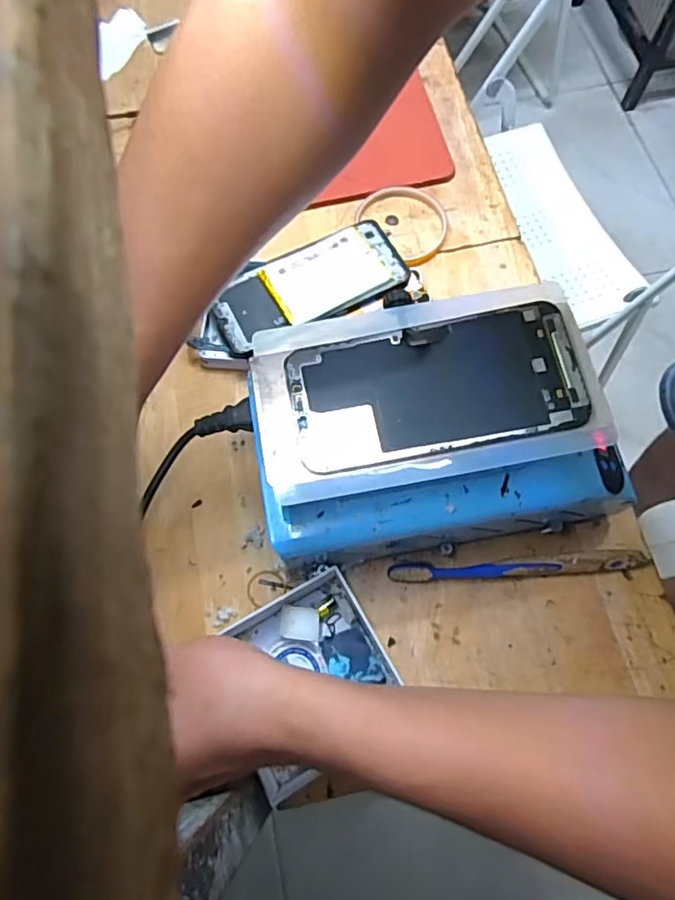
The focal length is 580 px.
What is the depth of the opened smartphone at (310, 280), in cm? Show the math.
Opposite edges: (218, 327), (395, 248)
Physical span across the line of sight ≈ 16.2 cm
Span in the image = √((395 − 218)² + (327 − 248)²) = 194 px
Distance from the camera = focal length × physical span / span in the image = 580 × 16.2 / 194 = 48.4 cm
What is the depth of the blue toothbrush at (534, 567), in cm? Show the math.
Opposite edges: (387, 572), (649, 561)
Physical span across the line of sight ≈ 19.1 cm
Span in the image = √((649 − 387)² + (572 − 561)²) = 262 px
Distance from the camera = focal length × physical span / span in the image = 580 × 19.1 / 262 = 42.3 cm
